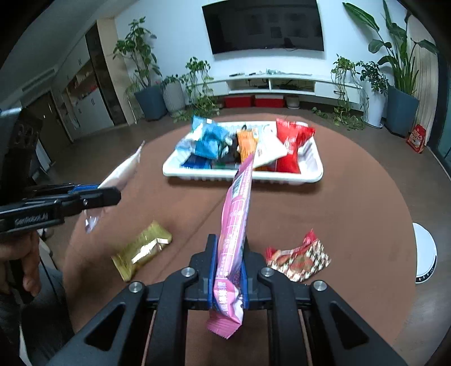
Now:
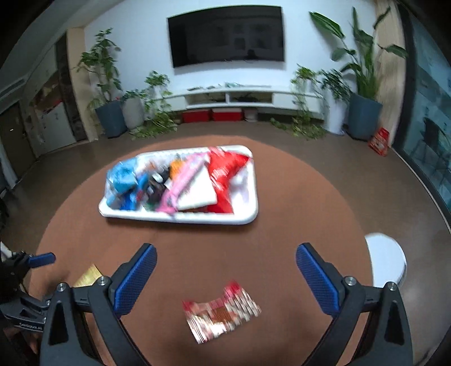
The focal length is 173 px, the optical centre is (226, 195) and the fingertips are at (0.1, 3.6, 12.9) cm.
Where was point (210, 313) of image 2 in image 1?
[291, 260]
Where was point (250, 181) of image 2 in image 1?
[314, 149]
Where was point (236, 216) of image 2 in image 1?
[306, 175]
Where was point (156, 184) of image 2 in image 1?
[226, 146]
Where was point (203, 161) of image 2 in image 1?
[272, 129]
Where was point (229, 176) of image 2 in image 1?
[297, 143]
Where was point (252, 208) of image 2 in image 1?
[319, 169]
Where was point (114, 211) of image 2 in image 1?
[180, 169]
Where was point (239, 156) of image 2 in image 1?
[304, 127]
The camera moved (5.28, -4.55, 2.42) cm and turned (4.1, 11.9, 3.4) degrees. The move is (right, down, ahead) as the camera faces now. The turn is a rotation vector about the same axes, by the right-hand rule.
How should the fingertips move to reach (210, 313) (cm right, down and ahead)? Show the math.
Same point in image 1: (291, 260)
Lens distortion: too large to triangulate
Depth ≈ 16.4 cm
Right of the camera ≈ -1.8 cm
Down from the camera ≈ 13.4 cm
From the fingertips = (right, down, depth) − fingertips = (-1.8, 13.4, 16.4) − (0.1, 3.6, 12.9) = (-1.9, 9.8, 3.5) cm
Would closing now pinch that exact spot? no
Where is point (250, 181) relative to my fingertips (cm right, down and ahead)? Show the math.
Same point in image 1: (314, 149)
Lens distortion: too large to triangulate
Depth ≈ 28.1 cm
Right of the camera = (x − centre x) × depth / focal length = (250 − 226) × 28.1 / 173 = 3.9 cm
Down from the camera = (y − centre y) × depth / focal length = (181 − 195) × 28.1 / 173 = -2.3 cm
From the fingertips = (right, down, depth) − fingertips = (3.9, -2.3, 28.1) − (0.1, 3.6, 12.9) = (3.8, -5.9, 15.2) cm
Would closing now pinch that exact spot? no
